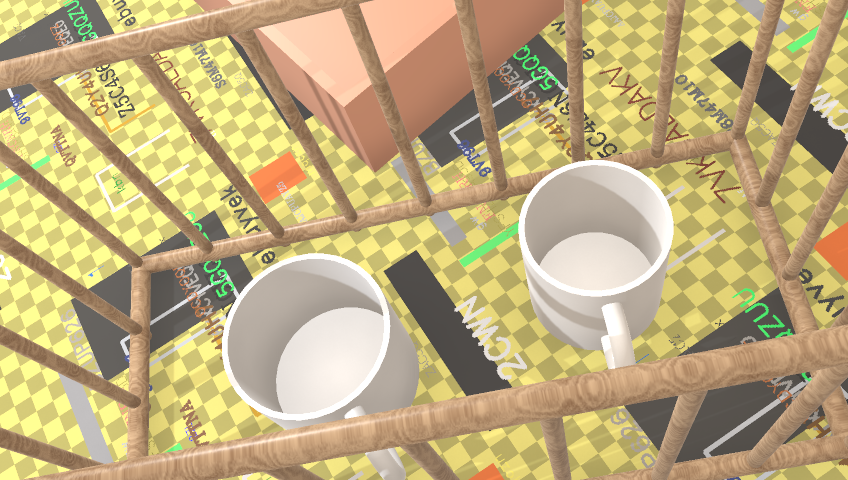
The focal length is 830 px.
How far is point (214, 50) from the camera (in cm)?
60.5
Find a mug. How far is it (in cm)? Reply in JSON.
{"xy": [320, 348], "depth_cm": 48.4}
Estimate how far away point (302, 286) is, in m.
0.457
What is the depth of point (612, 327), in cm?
38.8
